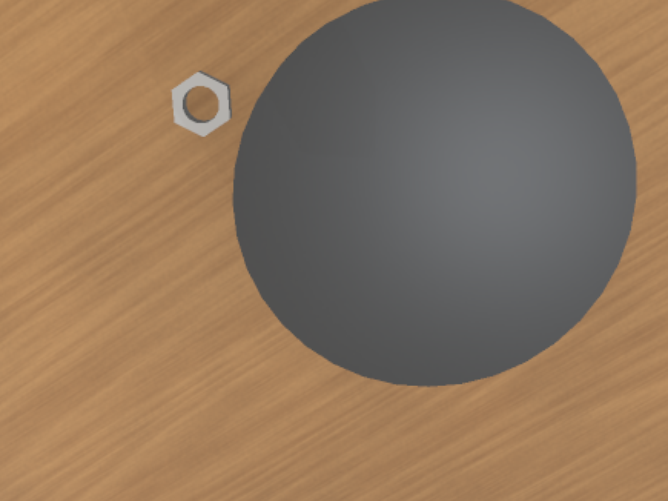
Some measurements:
Range to the cap seen at (435, 188)? Reply in plain English.
It's about 13.2 centimetres away.
Range to the point at (258, 208)? Reply in plain English.
It's about 13.2 centimetres away.
Range to the nut seen at (185, 114)? Reply in plain English.
It's about 15.1 centimetres away.
Range to the point at (432, 332)? Reply in plain English.
It's about 13.7 centimetres away.
Range to the point at (479, 312)? Reply in plain English.
It's about 13.7 centimetres away.
Range to the point at (157, 461)? Reply in plain English.
It's about 17.2 centimetres away.
the depth at the point at (578, 66)? Reply in plain English.
I'd say 12.8 centimetres.
